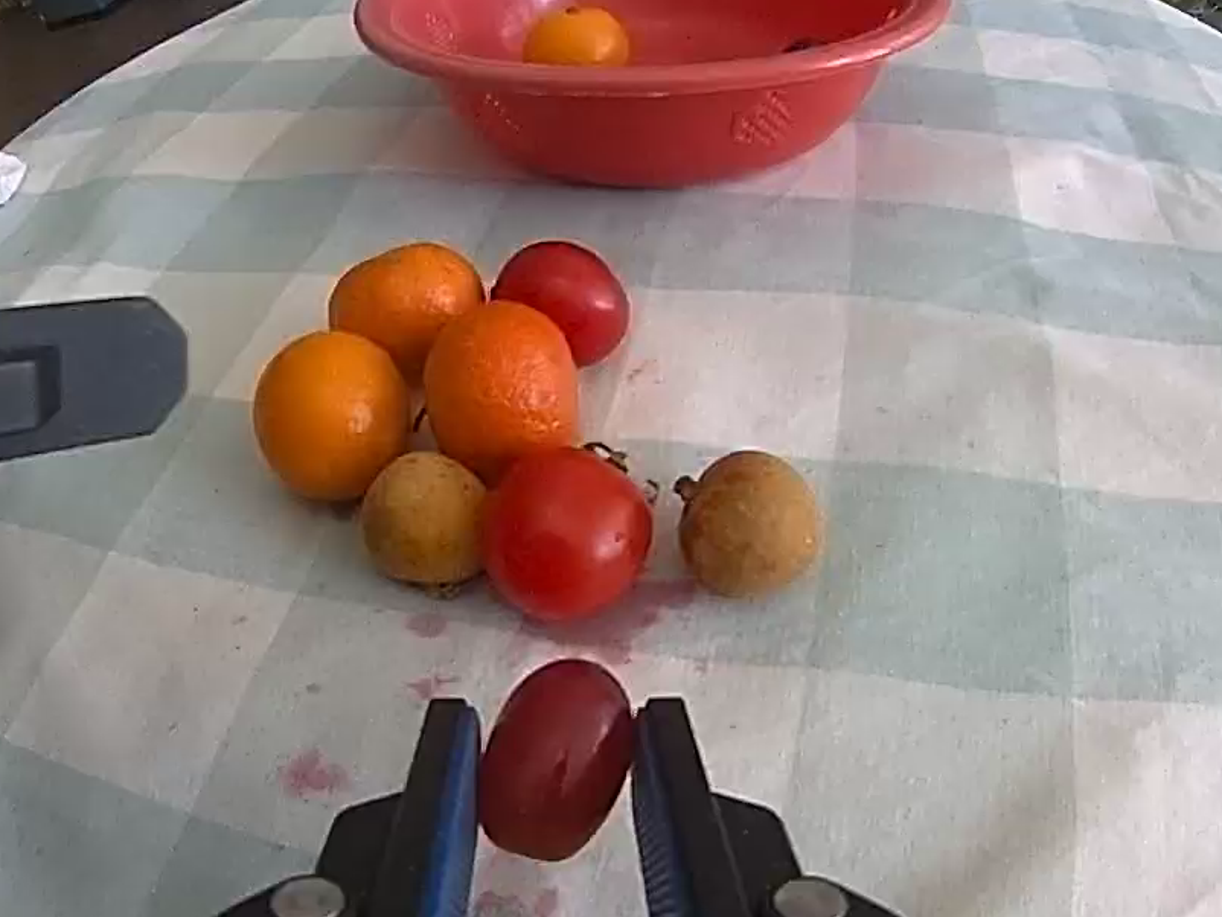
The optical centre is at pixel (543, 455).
x, y, z in centimetres of the red colander relative to the camera (x right, y down, z forward)? Answer: (8.5, -19.2, 33.4)
